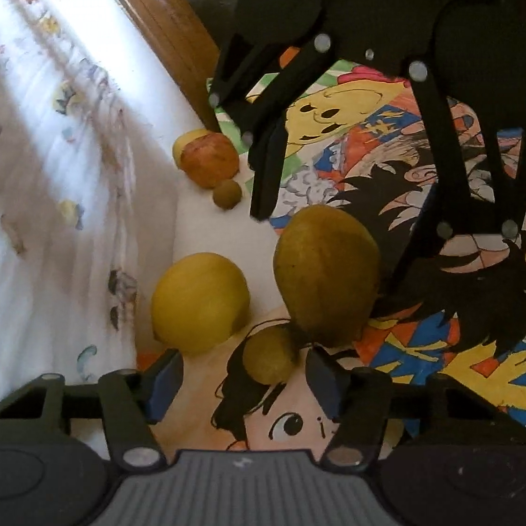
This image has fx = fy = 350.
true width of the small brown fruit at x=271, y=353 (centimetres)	2.7
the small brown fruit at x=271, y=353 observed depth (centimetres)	16.2
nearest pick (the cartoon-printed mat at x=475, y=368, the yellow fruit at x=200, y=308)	cartoon-printed mat
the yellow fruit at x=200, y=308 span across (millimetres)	62
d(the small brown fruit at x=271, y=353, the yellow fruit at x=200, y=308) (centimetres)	4.8
